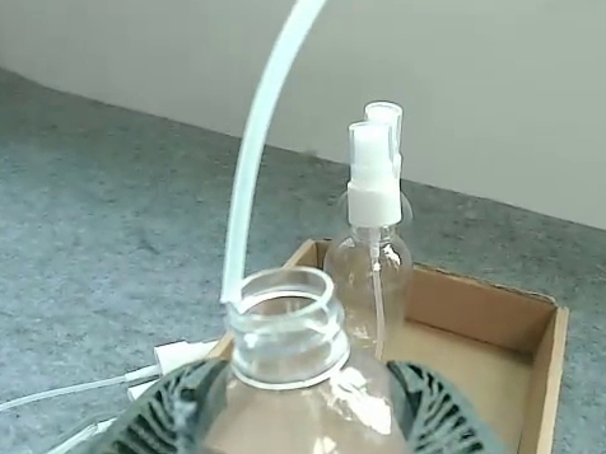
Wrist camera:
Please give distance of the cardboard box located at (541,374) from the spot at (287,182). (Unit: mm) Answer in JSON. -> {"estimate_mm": 282}
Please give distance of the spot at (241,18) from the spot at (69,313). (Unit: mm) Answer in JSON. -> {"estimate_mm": 302}
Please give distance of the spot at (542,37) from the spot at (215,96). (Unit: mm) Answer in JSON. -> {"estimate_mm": 305}
